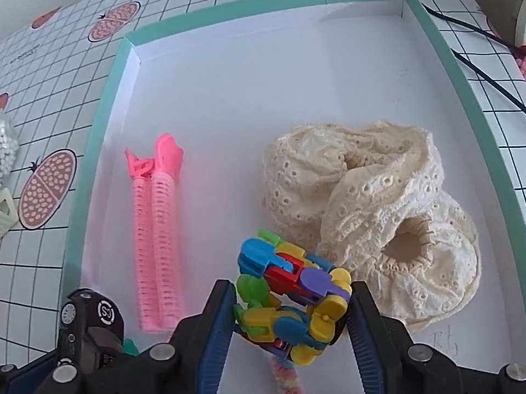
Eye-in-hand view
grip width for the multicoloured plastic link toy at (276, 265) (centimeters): 3.7
